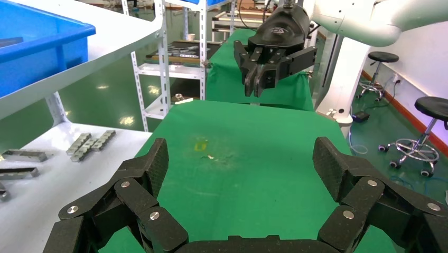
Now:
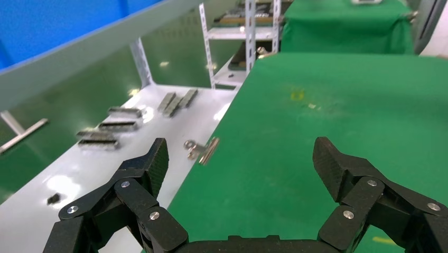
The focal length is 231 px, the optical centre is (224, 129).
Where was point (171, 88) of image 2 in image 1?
[87, 128]
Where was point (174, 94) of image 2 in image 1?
[88, 135]
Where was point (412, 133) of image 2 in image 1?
[285, 184]
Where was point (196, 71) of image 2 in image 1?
[131, 99]
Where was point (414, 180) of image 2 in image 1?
[276, 230]
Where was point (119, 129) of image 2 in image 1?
[13, 177]
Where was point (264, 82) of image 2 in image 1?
[174, 131]
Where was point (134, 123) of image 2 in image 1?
[35, 168]
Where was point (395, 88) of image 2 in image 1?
[281, 141]
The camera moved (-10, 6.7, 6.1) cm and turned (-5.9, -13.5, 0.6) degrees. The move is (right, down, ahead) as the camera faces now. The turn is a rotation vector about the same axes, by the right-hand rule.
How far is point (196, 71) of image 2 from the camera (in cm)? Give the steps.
In image 1: (131, 99)
Lens distortion: small
Without the rotation = (131, 99) rotated by (5.9, 13.5, -0.6) degrees = (188, 78)
Parallax in x = 188 - 196 = -8 px, too small to triangulate
Depth by eye ~ 278.2 cm
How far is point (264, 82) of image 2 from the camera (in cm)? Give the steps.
In image 1: (174, 131)
Lens distortion: small
Without the rotation = (174, 131) rotated by (5.9, 13.5, -0.6) degrees = (229, 107)
Parallax in x = 229 - 264 = -35 px
Pixels from centre = 229 - 224 = 5 px
Depth = (focal length * move right - pixels from centre * move ahead) / parallax = (231 * (-10) - 5 * 6.1) / (-35) = (-2310 - 30.5) / (-35) = -2340.5 / (-35) = 66.9 cm
